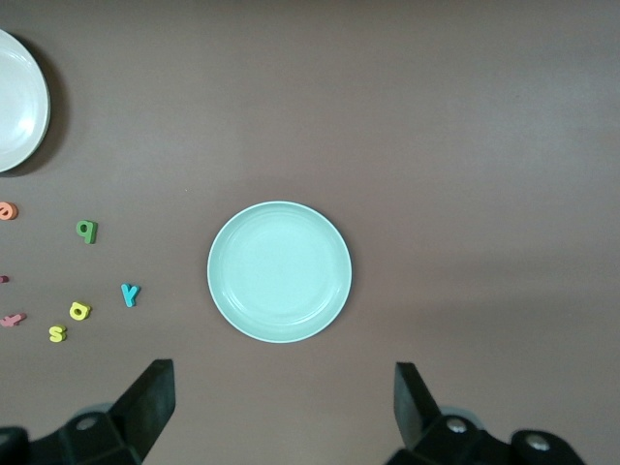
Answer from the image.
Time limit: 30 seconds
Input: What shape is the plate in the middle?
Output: Round
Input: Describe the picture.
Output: A mint-green plate sits on a plain grey-brown surface, with small colourful letters and part of a white plate to the left and two black gripper fingers at the bottom.
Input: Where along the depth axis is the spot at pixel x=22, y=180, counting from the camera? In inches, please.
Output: 21.2in
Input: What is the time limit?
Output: 30 seconds
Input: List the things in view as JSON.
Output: ["mint-green plate", "white plate", "colourful letters", "black gripper fingers"]
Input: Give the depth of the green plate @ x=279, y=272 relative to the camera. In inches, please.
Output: 21.1in
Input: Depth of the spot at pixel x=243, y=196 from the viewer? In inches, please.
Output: 20.9in
